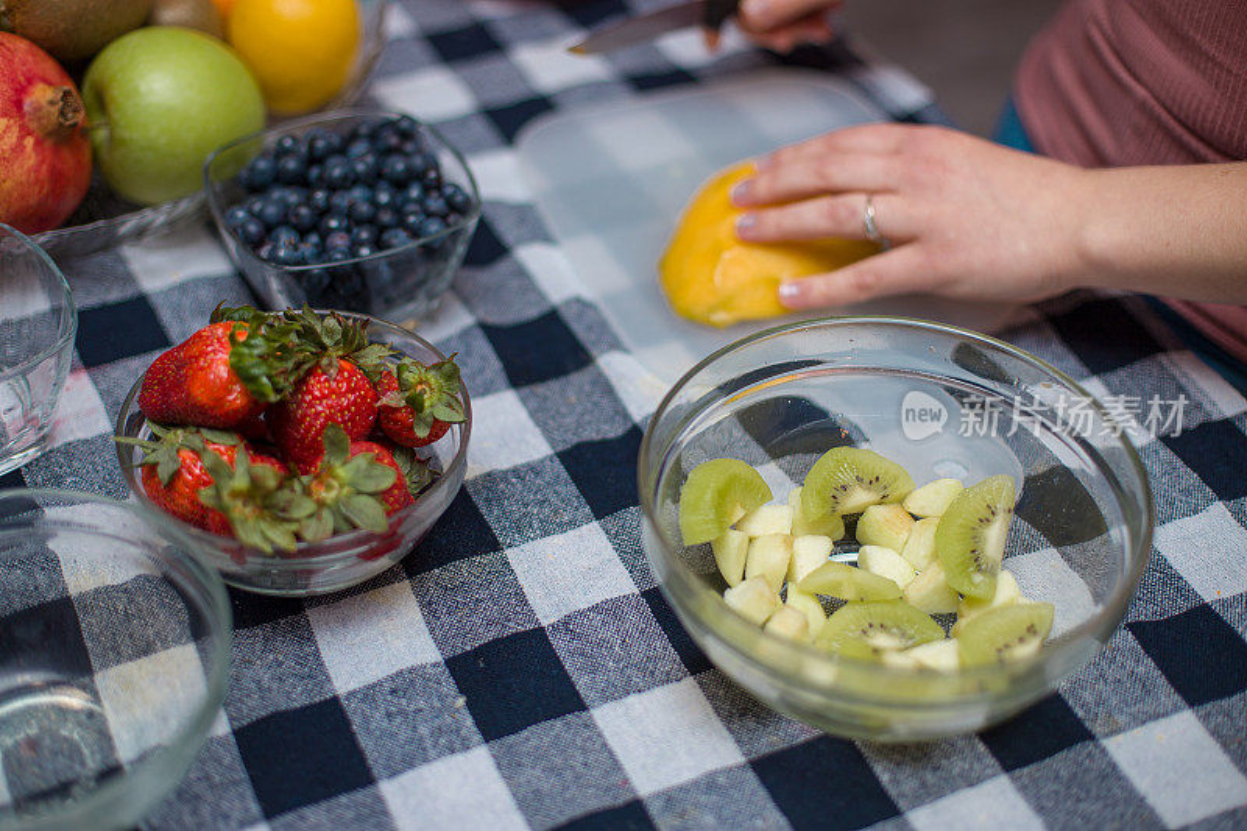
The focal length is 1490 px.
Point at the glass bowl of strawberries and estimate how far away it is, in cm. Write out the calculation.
Pixel: (296, 445)
Edges: (116, 438), (465, 445)
Size in pixels = sqrt((465 - 116)**2 + (445 - 438)**2) = 349 px
Physical size ~ 12.7 cm
Depth = focal length * physical size / size in pixels = 1490 * 12.7 / 349 = 54.2 cm
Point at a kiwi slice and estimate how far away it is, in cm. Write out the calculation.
Pixel: (878, 629)
Edges: (819, 633), (939, 624)
Size in pixels = sqrt((939 - 819)**2 + (633 - 624)**2) = 120 px
Physical size ~ 4.3 cm
Depth = focal length * physical size / size in pixels = 1490 * 4.3 / 120 = 53.4 cm
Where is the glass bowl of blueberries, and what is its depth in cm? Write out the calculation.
Pixel: (345, 214)
Edges: (208, 198), (473, 226)
Size in pixels = sqrt((473 - 208)**2 + (226 - 198)**2) = 266 px
Physical size ~ 12.1 cm
Depth = focal length * physical size / size in pixels = 1490 * 12.1 / 266 = 67.8 cm
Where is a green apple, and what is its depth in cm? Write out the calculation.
Pixel: (166, 109)
Edges: (103, 175), (226, 45)
Size in pixels = sqrt((226 - 103)**2 + (175 - 45)**2) = 179 px
Physical size ~ 8.3 cm
Depth = focal length * physical size / size in pixels = 1490 * 8.3 / 179 = 69.1 cm
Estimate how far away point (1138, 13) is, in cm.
72.7
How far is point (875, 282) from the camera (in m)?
0.702
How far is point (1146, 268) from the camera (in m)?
0.667
